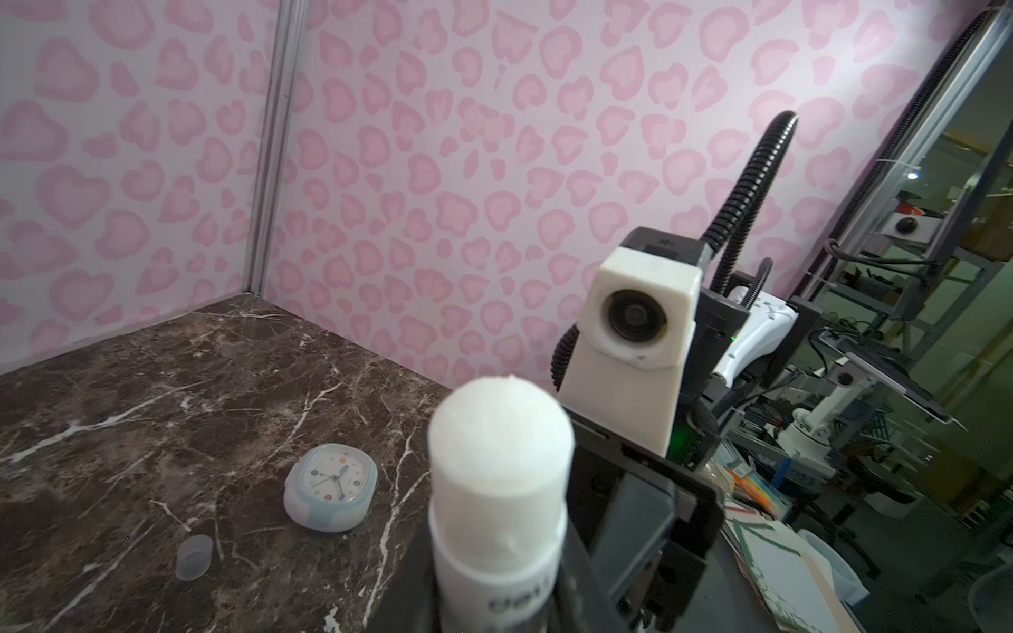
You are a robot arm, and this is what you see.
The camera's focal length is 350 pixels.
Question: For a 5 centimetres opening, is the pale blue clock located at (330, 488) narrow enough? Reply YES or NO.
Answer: NO

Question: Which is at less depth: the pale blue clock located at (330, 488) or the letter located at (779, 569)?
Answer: pale blue clock

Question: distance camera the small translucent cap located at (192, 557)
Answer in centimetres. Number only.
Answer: 33.9

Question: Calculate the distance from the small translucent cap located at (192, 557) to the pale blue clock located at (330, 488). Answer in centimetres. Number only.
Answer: 12.8

